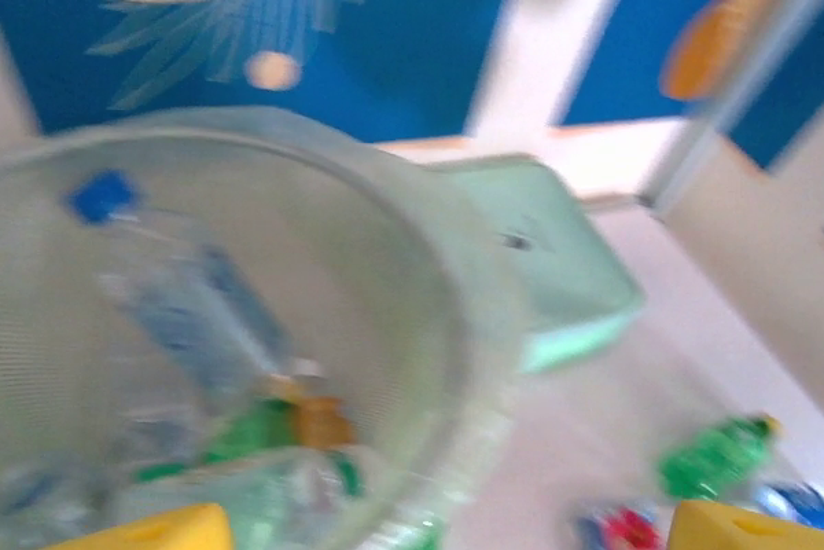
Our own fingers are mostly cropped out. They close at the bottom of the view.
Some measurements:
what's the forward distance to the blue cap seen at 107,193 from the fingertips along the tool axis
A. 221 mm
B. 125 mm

A

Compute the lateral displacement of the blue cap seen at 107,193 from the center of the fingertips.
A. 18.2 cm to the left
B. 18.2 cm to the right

A

